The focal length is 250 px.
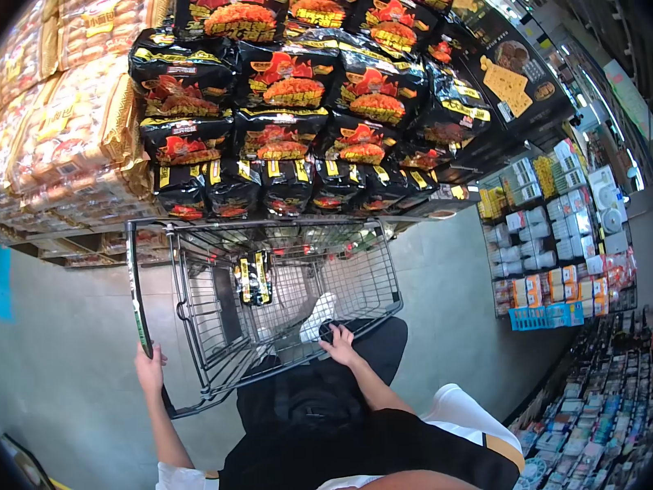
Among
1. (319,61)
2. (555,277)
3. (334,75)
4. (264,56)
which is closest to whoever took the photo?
(264,56)

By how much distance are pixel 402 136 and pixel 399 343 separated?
644mm

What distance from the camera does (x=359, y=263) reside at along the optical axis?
117.1 cm

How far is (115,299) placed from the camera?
1120 millimetres

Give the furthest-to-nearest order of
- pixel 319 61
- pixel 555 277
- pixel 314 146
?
1. pixel 555 277
2. pixel 314 146
3. pixel 319 61

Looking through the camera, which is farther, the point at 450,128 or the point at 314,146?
the point at 314,146

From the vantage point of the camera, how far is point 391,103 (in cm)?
45.0

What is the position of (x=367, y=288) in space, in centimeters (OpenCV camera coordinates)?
(18.3, 19.8, 111.9)

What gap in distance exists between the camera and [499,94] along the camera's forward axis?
0.458 meters

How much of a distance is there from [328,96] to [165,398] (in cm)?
76.6

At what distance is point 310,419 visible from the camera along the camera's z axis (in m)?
0.391

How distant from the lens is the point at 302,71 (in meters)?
0.367

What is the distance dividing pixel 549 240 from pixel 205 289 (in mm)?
2858

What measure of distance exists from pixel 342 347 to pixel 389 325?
24.4 cm

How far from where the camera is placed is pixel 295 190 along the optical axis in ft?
1.870

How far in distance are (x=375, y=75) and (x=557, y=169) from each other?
2.071 m

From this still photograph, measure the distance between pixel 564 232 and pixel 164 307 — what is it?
299.4 centimetres

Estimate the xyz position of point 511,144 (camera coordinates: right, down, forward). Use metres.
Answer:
(0.554, -0.303, 0.558)

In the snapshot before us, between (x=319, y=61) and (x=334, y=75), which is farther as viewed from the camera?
(x=334, y=75)

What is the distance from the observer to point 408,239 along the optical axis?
1.984 metres

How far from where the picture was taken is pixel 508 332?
2.061 m

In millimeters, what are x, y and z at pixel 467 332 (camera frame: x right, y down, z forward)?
(1312, 824, 1985)

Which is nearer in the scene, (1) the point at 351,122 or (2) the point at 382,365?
(1) the point at 351,122
